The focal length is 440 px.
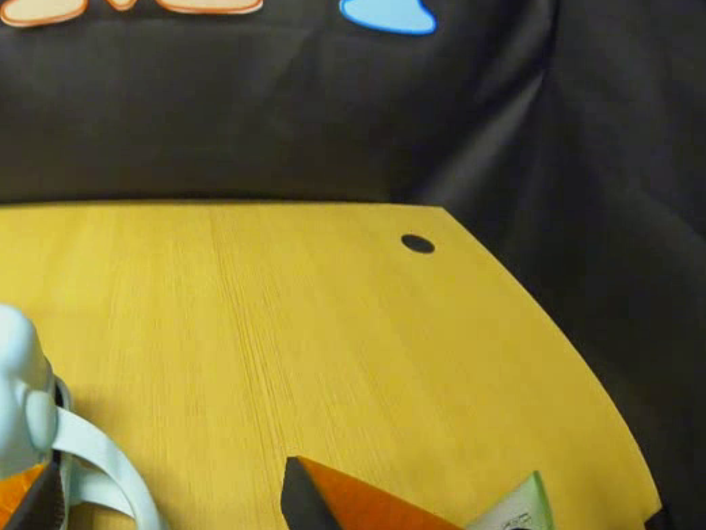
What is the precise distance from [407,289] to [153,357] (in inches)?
12.95

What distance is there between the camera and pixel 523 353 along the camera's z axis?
0.522 meters

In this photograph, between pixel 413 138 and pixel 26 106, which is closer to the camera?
pixel 26 106

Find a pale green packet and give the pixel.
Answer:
(518, 507)

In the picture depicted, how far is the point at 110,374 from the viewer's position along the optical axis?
1.057 ft

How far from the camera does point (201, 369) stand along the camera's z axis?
0.362 meters

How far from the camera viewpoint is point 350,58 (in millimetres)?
590

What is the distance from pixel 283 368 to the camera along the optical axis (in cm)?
39.4

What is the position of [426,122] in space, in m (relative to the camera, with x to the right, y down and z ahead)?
(0.144, -0.269, 0.712)

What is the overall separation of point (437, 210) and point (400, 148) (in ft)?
0.518

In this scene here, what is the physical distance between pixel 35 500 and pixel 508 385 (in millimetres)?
473

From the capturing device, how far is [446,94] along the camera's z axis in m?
0.693

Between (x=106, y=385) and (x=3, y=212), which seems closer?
(x=106, y=385)

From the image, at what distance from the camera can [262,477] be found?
0.955ft

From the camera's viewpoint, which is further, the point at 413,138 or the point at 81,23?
the point at 413,138

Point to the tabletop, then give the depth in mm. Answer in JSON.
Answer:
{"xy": [256, 342], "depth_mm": 412}

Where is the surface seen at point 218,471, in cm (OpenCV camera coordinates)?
(-8.9, 17.8, 28.4)

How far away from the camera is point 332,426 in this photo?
354 millimetres

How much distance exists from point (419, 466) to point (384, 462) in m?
0.034
